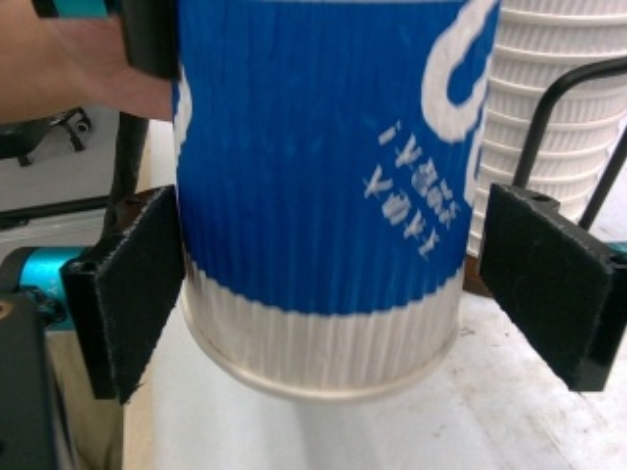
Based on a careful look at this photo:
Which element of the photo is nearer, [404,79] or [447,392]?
[404,79]

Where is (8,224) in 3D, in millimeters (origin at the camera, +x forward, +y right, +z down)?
(1293, -957, -33)

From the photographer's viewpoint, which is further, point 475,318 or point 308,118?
point 475,318

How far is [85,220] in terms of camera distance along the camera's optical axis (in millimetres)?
1318

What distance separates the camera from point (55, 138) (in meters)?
1.80

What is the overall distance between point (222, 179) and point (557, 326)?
0.246 ft

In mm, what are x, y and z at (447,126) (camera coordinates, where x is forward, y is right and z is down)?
(85, 27, -22)

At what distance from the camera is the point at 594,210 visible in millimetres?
245

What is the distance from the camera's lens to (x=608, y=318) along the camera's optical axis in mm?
76

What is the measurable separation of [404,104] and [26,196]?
1.71 meters

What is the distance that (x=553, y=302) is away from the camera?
0.09 metres

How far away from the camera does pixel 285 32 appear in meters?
0.07

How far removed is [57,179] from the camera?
1.53 m

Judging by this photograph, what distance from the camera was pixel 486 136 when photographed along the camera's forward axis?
21.2cm

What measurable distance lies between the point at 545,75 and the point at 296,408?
0.18 m

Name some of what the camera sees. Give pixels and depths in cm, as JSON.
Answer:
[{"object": "cup", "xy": [314, 177], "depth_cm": 8.4}]

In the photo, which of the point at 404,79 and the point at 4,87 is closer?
the point at 404,79

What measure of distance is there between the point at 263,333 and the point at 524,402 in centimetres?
15.2
